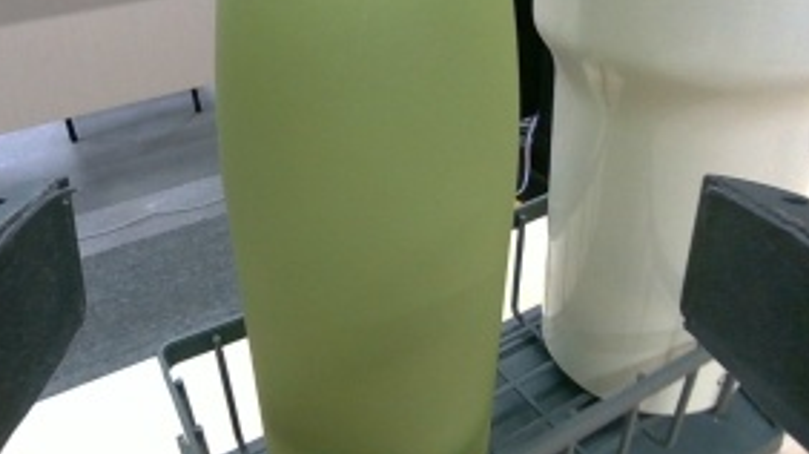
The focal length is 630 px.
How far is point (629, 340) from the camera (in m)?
0.218
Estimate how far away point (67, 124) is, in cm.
203.6
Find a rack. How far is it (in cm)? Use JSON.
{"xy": [586, 415], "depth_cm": 17.6}
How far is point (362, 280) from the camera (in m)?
0.121
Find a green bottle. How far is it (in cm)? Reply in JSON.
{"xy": [365, 136], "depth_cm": 10.8}
